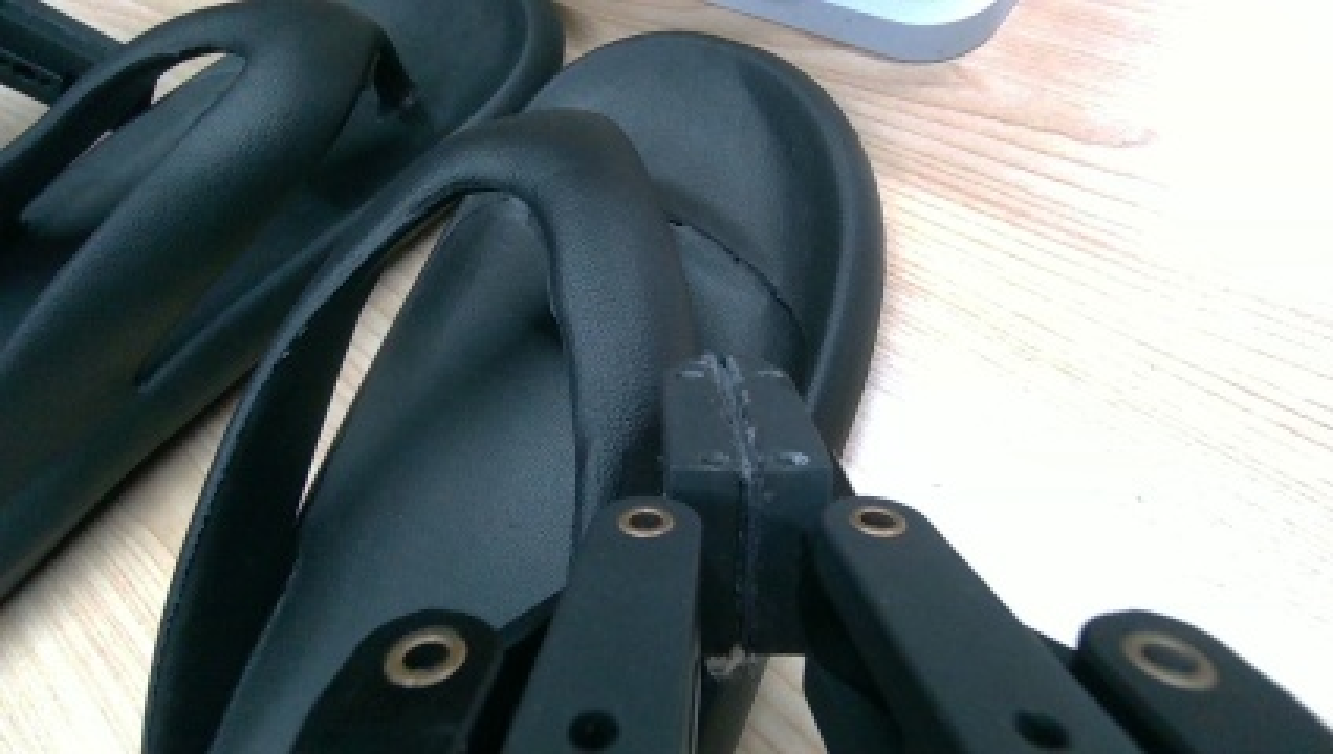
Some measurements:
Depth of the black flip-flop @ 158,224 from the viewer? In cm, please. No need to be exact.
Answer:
15 centimetres
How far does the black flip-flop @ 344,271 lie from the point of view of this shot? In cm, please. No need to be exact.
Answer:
14 centimetres
